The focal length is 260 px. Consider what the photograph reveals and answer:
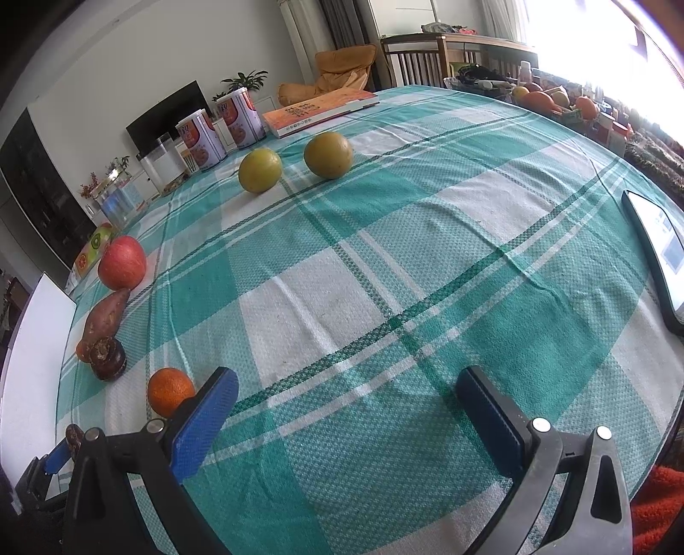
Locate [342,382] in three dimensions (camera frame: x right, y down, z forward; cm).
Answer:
(-0.2, 4.4, 12.4)

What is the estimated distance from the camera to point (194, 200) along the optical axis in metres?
0.33

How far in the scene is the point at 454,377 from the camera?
11.1cm

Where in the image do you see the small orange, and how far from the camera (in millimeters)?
(170, 392), 117 millimeters

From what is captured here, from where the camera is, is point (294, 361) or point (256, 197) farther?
point (256, 197)

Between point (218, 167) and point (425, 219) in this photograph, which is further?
point (218, 167)

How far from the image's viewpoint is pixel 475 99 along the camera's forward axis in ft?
1.16

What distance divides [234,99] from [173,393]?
48.0cm

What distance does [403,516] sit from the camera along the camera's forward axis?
0.258 ft

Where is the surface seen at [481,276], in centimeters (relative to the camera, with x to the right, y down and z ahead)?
(7.9, -1.0, 13.9)

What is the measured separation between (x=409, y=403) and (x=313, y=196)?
0.656 feet

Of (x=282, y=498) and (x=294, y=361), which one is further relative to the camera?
(x=294, y=361)

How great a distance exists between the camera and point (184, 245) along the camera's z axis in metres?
0.25

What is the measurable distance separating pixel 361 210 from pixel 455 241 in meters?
0.08

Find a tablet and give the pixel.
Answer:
(661,256)

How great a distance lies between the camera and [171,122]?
178.3cm

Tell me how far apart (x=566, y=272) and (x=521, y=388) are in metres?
0.08

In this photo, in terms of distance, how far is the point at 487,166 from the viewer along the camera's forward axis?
0.21m

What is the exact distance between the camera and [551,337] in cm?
10.6
